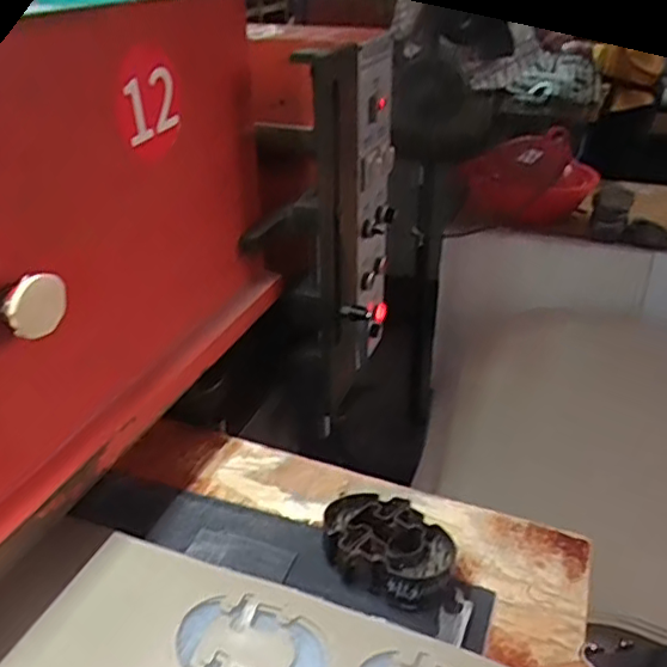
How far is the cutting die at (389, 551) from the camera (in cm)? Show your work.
Edge pixels: (323, 550), (456, 550)
Physical size ~ 12.7 cm
Size in the image = 456 - 323 = 133 px
Focal length ~ 670 px
Distance from the camera = focal length * physical size / size in the image = 670 * 12.7 / 133 = 64.0 cm
